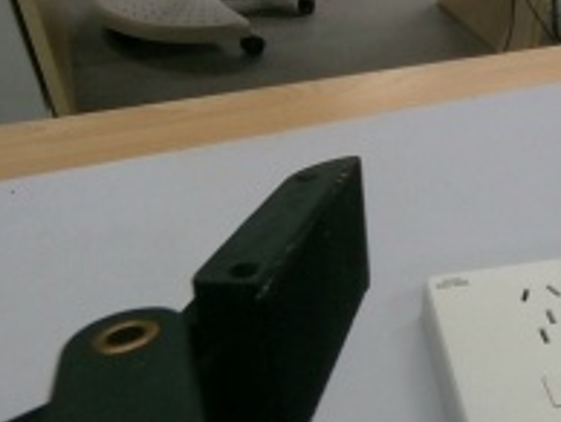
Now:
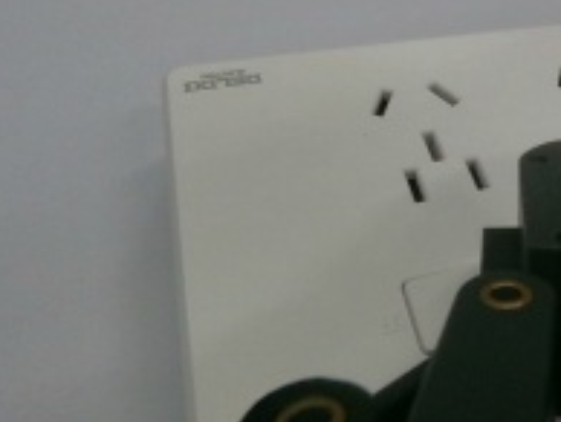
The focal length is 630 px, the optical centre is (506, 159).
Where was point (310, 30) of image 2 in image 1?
[474, 249]
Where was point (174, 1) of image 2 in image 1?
[402, 233]
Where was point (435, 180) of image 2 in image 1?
[553, 333]
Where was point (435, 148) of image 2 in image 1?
[551, 317]
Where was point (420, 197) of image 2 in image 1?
[547, 341]
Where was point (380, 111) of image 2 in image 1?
[524, 299]
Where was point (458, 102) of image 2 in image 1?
[560, 294]
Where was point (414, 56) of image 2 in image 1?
[538, 270]
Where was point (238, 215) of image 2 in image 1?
[470, 346]
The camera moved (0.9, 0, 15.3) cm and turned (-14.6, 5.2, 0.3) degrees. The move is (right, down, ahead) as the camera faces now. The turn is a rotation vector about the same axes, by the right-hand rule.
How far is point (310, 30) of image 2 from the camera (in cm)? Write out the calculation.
Same point in image 1: (474, 249)
Lens distortion: small
Corrected for the turn = (474, 249) rotated by (14.6, -5.2, -0.3) degrees = (416, 88)
Disparity in x = 416 - 310 = 106 px
Pixels from centre = 416 - 506 = -90 px
Depth = (focal length × move right - pixels from centre × move ahead) / disparity = (630 × 0.9 - (-90) × 15.3) / 106 = (567 - (-1377)) / 106 = 1944 / 106 = 18.3 cm
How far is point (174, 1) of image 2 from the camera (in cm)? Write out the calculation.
Same point in image 1: (402, 233)
Lens distortion: small
Corrected for the turn = (402, 233) rotated by (14.6, -5.2, -0.3) degrees = (342, 72)
Disparity in x = 342 - 174 = 168 px
Pixels from centre = 342 - 506 = -164 px
Depth = (focal length × move right - pixels from centre × move ahead) / disparity = (630 × 0.9 - (-164) × 15.3) / 168 = (567 - (-2509.2)) / 168 = 3076.2 / 168 = 18.3 cm
